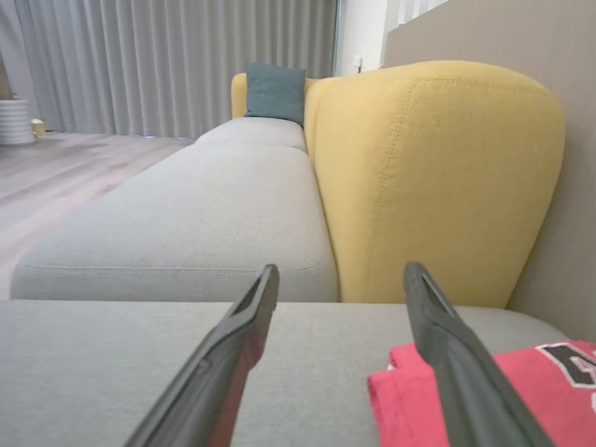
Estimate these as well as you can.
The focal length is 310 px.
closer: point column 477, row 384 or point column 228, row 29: point column 477, row 384
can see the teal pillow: yes
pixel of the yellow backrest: column 437, row 186
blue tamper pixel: not in this picture
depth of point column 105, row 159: 258 cm
